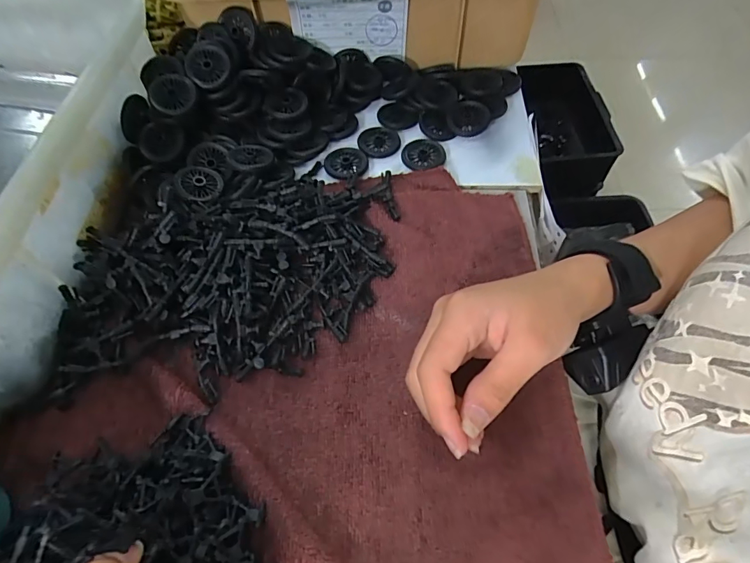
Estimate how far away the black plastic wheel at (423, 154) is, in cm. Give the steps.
Endpoints: (400, 155), (446, 154)
Physical size ≈ 4.0 cm
Apparent size = √((446 - 400)² + (155 - 154)²) = 46 px
Focal length ≈ 440 px
Distance from the camera = focal length · physical size / apparent size = 440 · 4.0 / 46 = 38.3 cm
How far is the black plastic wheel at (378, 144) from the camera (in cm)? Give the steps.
Endpoints: (357, 142), (401, 142)
Physical size ≈ 4.0 cm
Apparent size = 401 - 357 = 44 px
Distance from the camera = focal length · physical size / apparent size = 440 · 4.0 / 44 = 40.0 cm
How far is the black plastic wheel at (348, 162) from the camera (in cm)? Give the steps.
Endpoints: (322, 163), (368, 163)
Physical size ≈ 4.1 cm
Apparent size = 368 - 322 = 46 px
Distance from the camera = focal length · physical size / apparent size = 440 · 4.1 / 46 = 39.2 cm
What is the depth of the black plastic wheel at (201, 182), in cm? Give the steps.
Endpoints: (173, 184), (224, 184)
Physical size ≈ 4.1 cm
Apparent size = 224 - 173 = 51 px
Distance from the camera = focal length · physical size / apparent size = 440 · 4.1 / 51 = 35.4 cm
